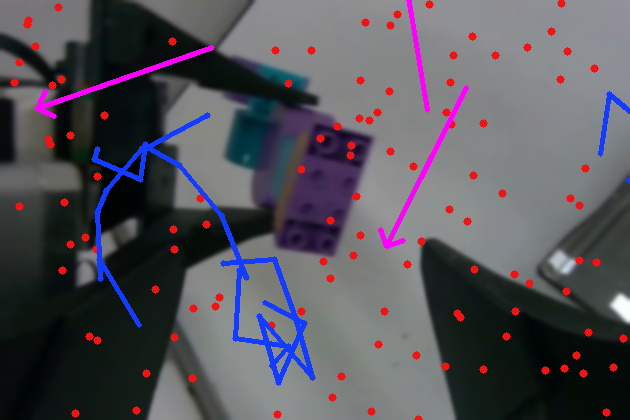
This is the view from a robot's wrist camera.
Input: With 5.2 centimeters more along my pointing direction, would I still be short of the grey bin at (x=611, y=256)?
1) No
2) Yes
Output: 2
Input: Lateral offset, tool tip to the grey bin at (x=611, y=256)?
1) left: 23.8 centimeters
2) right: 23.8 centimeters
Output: 2
